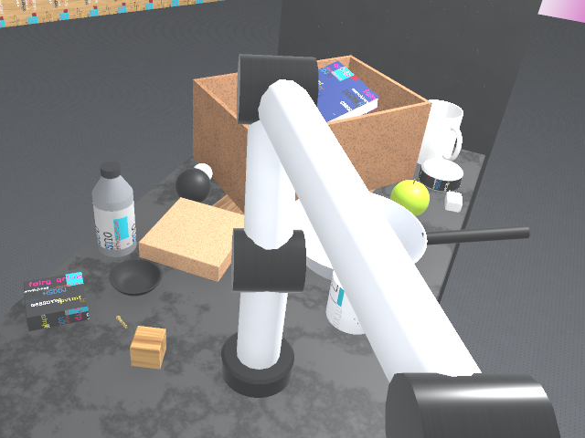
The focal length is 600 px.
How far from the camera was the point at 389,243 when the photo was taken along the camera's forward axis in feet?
1.483

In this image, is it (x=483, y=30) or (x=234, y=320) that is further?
(x=483, y=30)

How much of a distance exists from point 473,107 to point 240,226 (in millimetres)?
724

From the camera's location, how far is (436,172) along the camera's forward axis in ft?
3.976

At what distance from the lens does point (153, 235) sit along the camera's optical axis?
0.960 meters

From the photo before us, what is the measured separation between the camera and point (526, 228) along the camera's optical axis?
3.309 ft

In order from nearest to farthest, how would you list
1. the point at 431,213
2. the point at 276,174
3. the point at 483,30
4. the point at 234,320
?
the point at 276,174 → the point at 234,320 → the point at 431,213 → the point at 483,30

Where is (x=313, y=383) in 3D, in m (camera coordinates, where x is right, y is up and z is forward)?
(0.028, -0.219, 0.795)

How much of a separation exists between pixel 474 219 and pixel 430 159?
4.068ft

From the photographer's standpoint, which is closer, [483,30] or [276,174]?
[276,174]

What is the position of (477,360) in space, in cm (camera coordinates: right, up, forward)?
(54.6, -42.1, 179.8)

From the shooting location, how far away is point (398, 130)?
114.4 centimetres

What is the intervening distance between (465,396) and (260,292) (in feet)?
1.169

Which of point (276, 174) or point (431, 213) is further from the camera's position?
point (431, 213)

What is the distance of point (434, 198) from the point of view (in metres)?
1.199

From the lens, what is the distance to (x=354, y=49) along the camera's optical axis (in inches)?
57.89

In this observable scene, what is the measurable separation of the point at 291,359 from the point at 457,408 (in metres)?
0.449

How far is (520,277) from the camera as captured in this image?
2.138m

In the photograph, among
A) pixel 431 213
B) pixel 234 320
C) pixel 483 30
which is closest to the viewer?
pixel 234 320

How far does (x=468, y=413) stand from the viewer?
34.7cm

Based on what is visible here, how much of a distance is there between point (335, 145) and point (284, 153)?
0.048 m

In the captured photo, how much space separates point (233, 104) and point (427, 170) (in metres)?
0.414

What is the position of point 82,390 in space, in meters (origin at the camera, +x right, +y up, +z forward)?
(-0.267, -0.218, 0.746)
